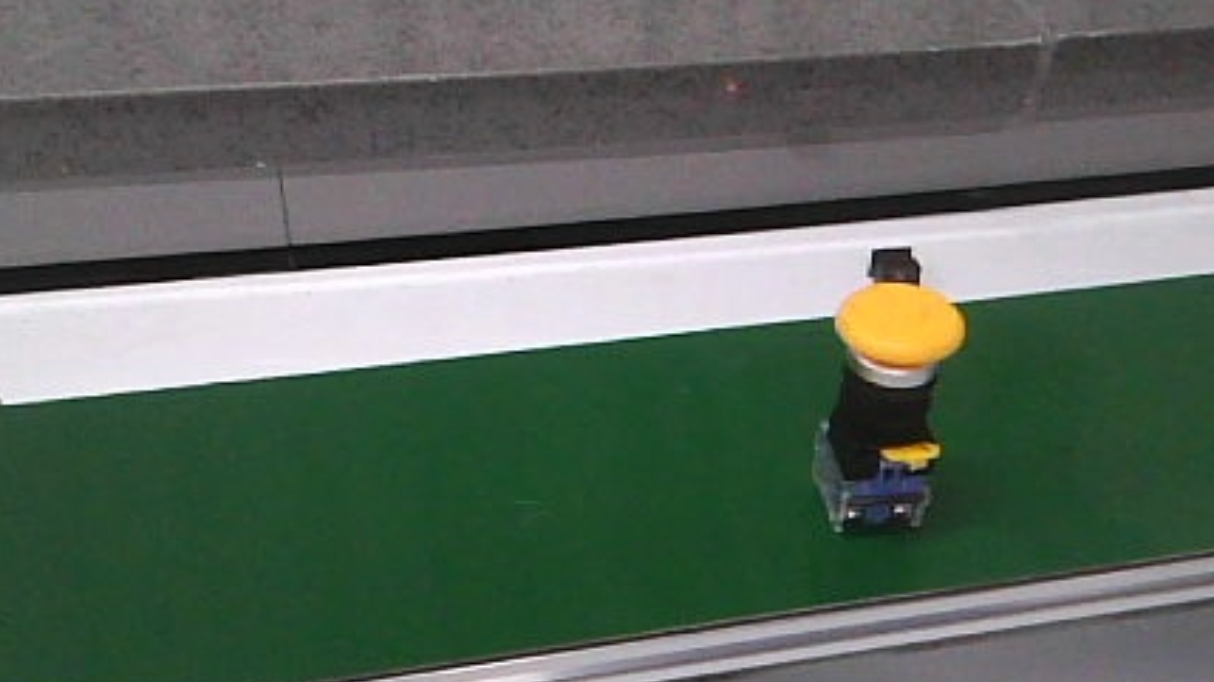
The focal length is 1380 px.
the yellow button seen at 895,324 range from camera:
41.1cm.
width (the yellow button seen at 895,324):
3.6cm.
